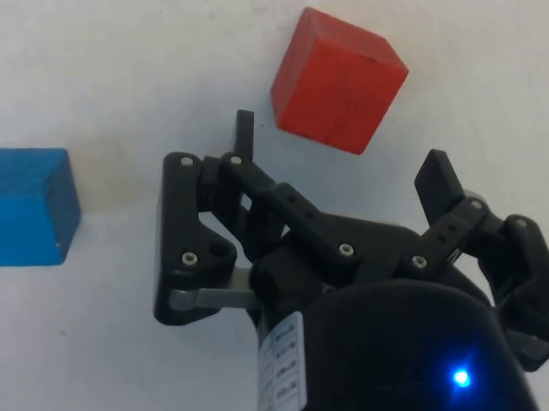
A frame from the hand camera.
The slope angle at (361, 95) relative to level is 1°.
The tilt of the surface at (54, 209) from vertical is 1°.
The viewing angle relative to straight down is 35°.
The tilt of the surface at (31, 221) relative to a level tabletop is 4°.
